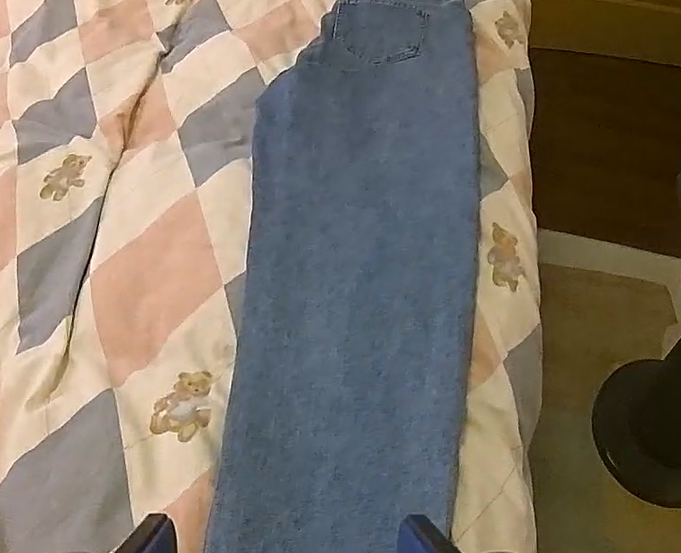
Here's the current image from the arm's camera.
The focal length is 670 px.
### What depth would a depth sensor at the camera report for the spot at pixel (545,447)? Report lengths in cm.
110

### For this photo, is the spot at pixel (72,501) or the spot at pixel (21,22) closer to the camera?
spot at pixel (72,501)

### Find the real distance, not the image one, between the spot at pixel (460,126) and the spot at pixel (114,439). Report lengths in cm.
47

